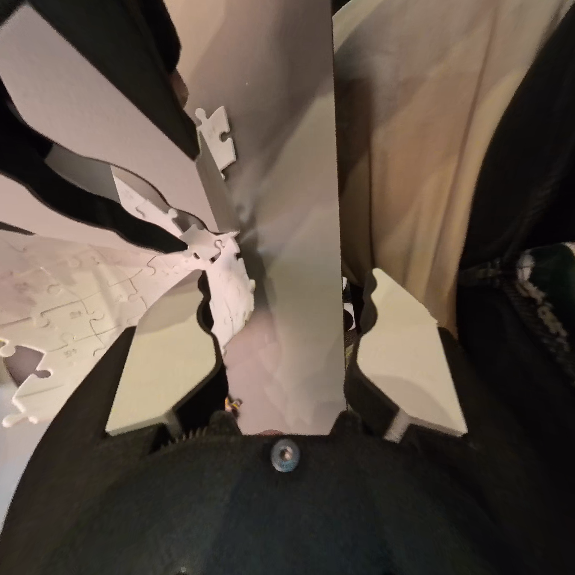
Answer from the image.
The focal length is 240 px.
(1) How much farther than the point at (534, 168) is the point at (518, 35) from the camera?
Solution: The additional distance from the camera to the point at (518, 35), beyond the point at (534, 168), is 1.0 in.
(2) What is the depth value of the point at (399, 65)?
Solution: The estimated depth of the point at (399, 65) from the camera is 5.9 in.
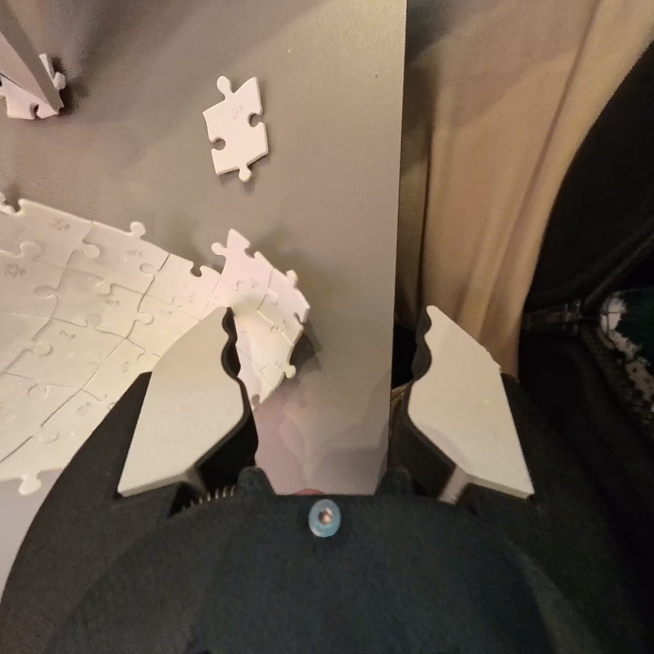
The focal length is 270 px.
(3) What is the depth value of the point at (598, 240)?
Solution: The estimated depth of the point at (598, 240) from the camera is 3.9 in.
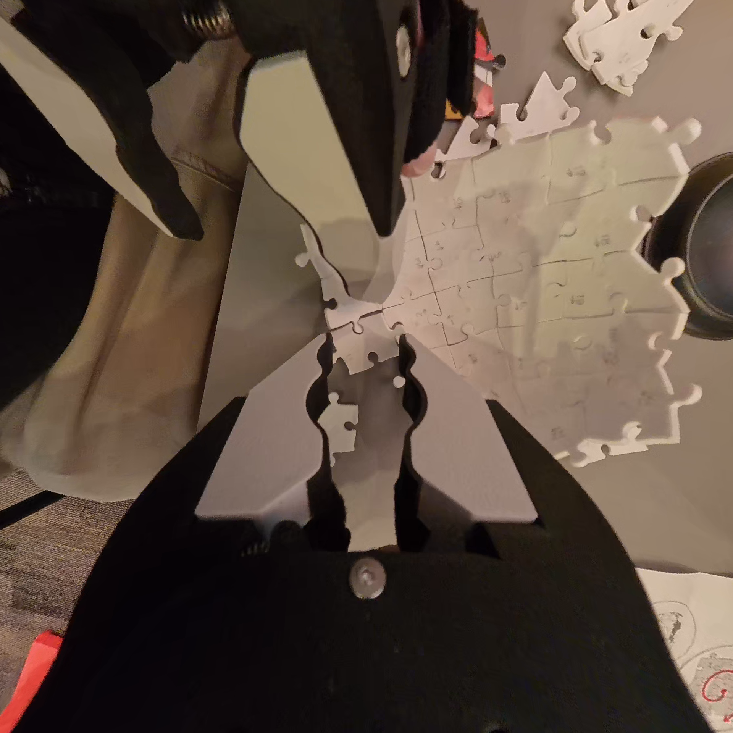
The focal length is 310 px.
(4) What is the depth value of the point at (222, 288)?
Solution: The estimated depth of the point at (222, 288) from the camera is 8.1 in.
